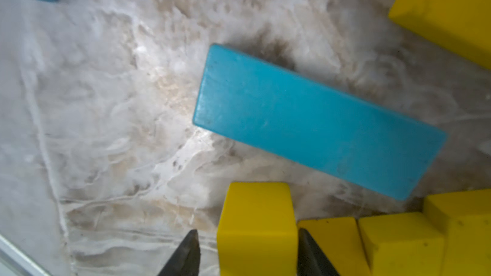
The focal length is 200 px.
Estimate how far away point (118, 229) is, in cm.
11.6
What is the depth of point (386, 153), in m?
0.07
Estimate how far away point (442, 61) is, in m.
0.08
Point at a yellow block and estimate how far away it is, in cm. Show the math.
Pixel: (257, 242)
Endpoints: (216, 239), (297, 239)
Apparent span = 297 − 216 = 81 px
Physical span ≈ 3.0 cm
Distance from the camera = focal length × physical span ÷ apparent span = 200 × 3.0 ÷ 81 = 7.4 cm
